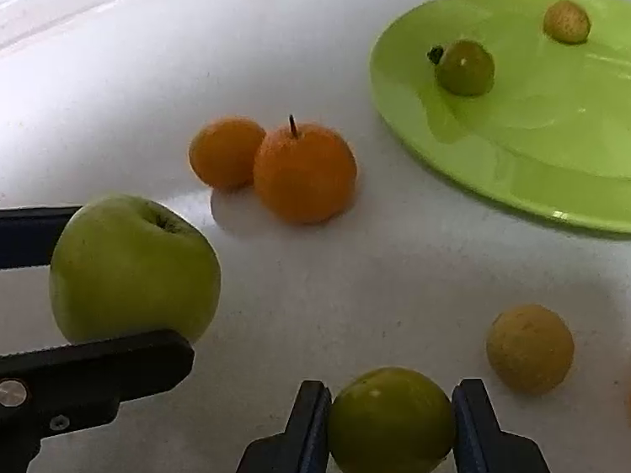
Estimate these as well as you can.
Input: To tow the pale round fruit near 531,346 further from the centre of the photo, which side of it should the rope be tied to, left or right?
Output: Right
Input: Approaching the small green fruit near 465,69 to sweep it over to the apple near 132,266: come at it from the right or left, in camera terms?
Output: Right
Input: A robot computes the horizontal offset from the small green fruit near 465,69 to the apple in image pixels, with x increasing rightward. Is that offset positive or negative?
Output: Negative
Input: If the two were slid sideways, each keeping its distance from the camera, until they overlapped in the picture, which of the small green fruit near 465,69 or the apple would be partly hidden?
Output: The small green fruit
